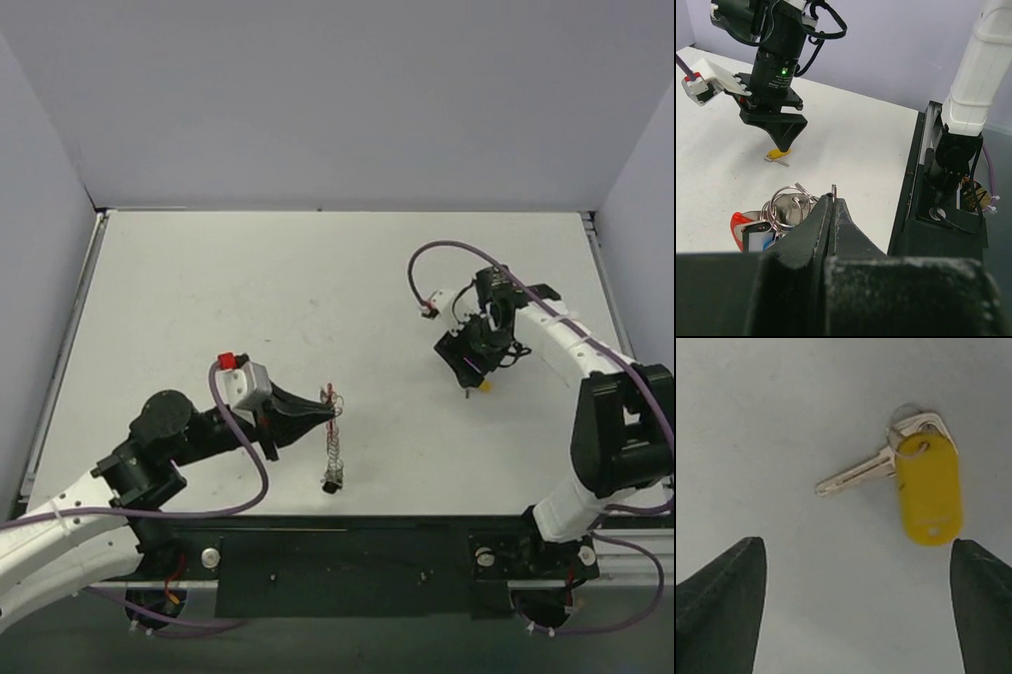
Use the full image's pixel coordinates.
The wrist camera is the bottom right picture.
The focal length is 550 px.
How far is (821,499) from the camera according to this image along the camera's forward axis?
8.03 inches

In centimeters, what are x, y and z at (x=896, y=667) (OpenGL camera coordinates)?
(2.5, -7.4, -25.4)

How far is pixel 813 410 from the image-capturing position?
18.4cm

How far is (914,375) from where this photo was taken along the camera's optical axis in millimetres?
177

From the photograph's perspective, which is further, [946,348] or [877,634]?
[877,634]

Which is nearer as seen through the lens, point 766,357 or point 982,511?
point 766,357

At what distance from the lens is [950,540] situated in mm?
210

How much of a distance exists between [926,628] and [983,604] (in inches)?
5.49

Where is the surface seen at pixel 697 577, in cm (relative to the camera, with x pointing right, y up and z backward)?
(-3.0, -1.4, -11.2)

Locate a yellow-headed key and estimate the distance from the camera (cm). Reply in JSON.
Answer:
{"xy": [926, 489], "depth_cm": 19.5}

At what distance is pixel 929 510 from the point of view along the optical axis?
0.659 feet

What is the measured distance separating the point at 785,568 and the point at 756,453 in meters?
0.053

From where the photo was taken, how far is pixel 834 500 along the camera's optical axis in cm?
20.4

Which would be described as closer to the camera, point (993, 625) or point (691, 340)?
point (993, 625)

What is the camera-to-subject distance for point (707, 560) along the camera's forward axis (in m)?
0.221

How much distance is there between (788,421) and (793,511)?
3.7 cm

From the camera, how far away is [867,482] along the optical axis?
0.655ft

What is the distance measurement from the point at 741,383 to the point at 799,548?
71 mm
